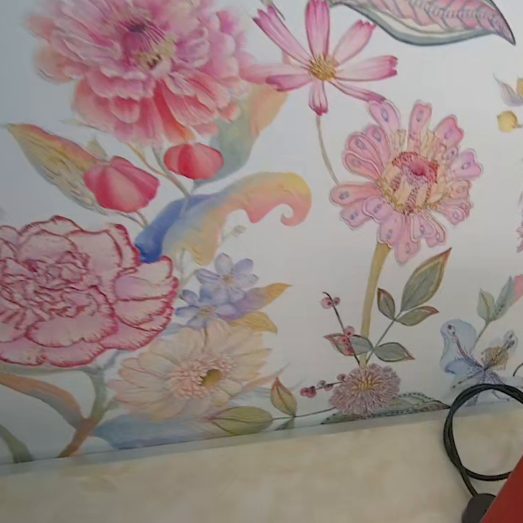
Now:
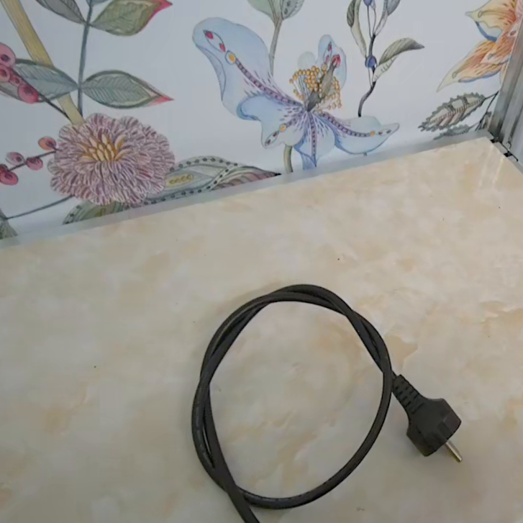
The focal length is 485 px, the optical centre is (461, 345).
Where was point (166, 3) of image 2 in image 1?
[436, 311]
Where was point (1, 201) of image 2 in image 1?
[299, 406]
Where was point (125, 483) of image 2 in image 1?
out of view
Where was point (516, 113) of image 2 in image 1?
out of view
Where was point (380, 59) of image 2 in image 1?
out of view
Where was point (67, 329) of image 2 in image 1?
[332, 503]
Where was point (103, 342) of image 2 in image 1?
[353, 517]
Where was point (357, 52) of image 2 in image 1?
out of view
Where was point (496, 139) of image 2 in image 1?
out of view
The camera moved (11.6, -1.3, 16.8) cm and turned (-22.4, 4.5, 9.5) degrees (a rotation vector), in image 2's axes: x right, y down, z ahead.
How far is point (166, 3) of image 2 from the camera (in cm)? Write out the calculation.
In image 1: (436, 311)
Lens distortion: small, but non-square pixels can throw off triangulation
Depth ≈ 35.1 cm
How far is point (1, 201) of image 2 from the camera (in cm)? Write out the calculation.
In image 1: (299, 406)
Lens distortion: small, but non-square pixels can throw off triangulation
Depth ≈ 37.2 cm
